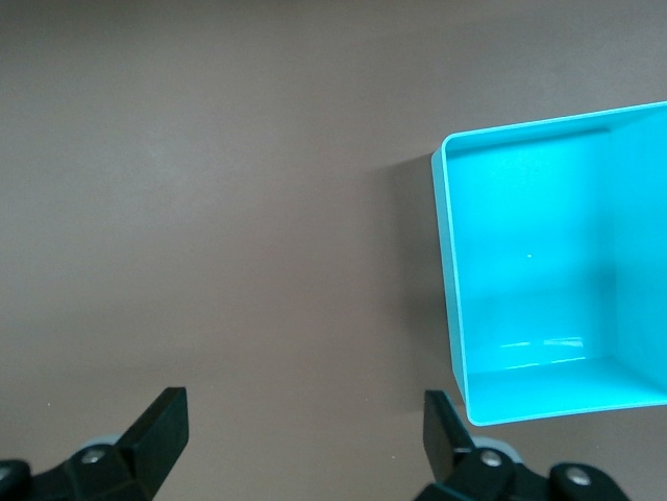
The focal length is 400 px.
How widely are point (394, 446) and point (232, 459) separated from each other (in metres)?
0.230

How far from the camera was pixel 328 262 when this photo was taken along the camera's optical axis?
20.59 inches

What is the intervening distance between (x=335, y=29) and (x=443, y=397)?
1.531ft

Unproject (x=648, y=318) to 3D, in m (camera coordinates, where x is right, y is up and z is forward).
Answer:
(0.362, -0.077, 0.463)

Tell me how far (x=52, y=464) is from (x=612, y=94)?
35.53 inches

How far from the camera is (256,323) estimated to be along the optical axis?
538 mm

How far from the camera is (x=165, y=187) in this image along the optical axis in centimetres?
51.4

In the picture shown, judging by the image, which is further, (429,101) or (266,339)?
(266,339)

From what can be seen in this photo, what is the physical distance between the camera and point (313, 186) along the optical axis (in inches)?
20.01

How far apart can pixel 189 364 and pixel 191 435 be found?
107 mm

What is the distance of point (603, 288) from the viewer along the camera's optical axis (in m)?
0.515

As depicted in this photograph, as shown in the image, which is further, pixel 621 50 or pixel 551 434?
pixel 551 434

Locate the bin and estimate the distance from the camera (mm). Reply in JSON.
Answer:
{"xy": [552, 390], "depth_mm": 476}

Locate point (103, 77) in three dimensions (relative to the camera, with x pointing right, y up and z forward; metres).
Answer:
(-0.288, 0.216, 0.495)

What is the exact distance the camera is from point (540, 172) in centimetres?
49.7

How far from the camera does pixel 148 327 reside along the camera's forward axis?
544 millimetres

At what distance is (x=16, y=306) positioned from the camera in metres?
0.545
